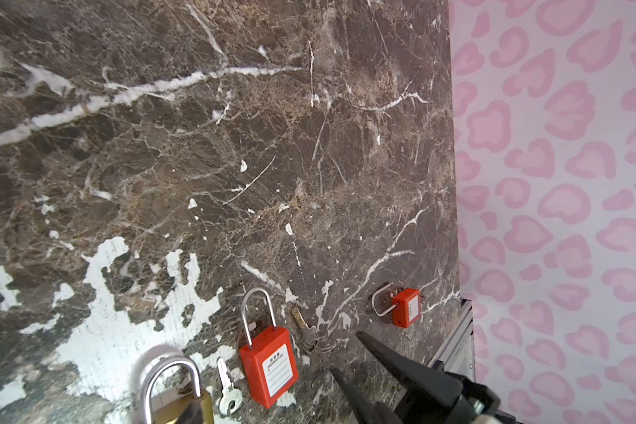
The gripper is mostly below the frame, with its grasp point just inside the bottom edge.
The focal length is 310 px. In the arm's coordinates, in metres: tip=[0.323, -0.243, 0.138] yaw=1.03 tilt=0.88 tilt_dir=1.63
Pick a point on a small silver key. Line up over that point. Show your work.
Small silver key: at (230, 401)
Going straight down, the gripper lands at: (126, 331)
Gap right in the picture: about 0.076 m
Gap up in the picture: about -0.066 m
Picture right, in the arm's axes = (cos(yaw), sin(yaw)) = (cos(1.03), sin(1.03)) = (0.515, 0.857)
Picture up, in the arm's axes = (-sin(yaw), cos(yaw)) = (-0.857, 0.515)
Move = gap right * picture right + gap up * picture up = 0.076 * (0.515, 0.857) + (-0.066) * (-0.857, 0.515) = (0.096, 0.031) m
New position = tip + move = (0.323, -0.243) + (0.096, 0.031) = (0.419, -0.212) m
Distance to move = sqrt(0.096^2 + 0.031^2) = 0.101 m
Lined up to begin with (within 0.02 m)? 0.101 >= 0.02, so no
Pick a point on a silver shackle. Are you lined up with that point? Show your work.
Silver shackle: at (258, 289)
Going straight down, the gripper lands at: (126, 331)
Gap right in the picture: about 0.092 m
Gap up in the picture: about 0.013 m
Picture right, in the arm's axes = (cos(yaw), sin(yaw)) = (cos(1.03), sin(1.03)) = (0.515, 0.857)
Picture up, in the arm's axes = (-sin(yaw), cos(yaw)) = (-0.857, 0.515)
Move = gap right * picture right + gap up * picture up = 0.092 * (0.515, 0.857) + 0.013 * (-0.857, 0.515) = (0.036, 0.086) m
New position = tip + move = (0.323, -0.243) + (0.036, 0.086) = (0.359, -0.157) m
Distance to move = sqrt(0.036^2 + 0.086^2) = 0.093 m
Lined up (within 0.02 m)? 0.093 >= 0.02, so no
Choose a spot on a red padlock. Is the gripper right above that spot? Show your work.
Red padlock: at (405, 301)
Going straight down, the gripper lands at: (126, 331)
Gap right in the picture: about 0.345 m
Gap up in the picture: about -0.029 m, after correcting for the viewing angle (in raw pixels, the point is above the landing spot)
Picture right, in the arm's axes = (cos(yaw), sin(yaw)) = (cos(1.03), sin(1.03)) = (0.515, 0.857)
Picture up, in the arm's axes = (-sin(yaw), cos(yaw)) = (-0.857, 0.515)
Move = gap right * picture right + gap up * picture up = 0.345 * (0.515, 0.857) + (-0.029) * (-0.857, 0.515) = (0.203, 0.281) m
New position = tip + move = (0.323, -0.243) + (0.203, 0.281) = (0.526, 0.038) m
Distance to move = sqrt(0.203^2 + 0.281^2) = 0.347 m
Lined up (within 0.02 m)? 0.347 >= 0.02, so no
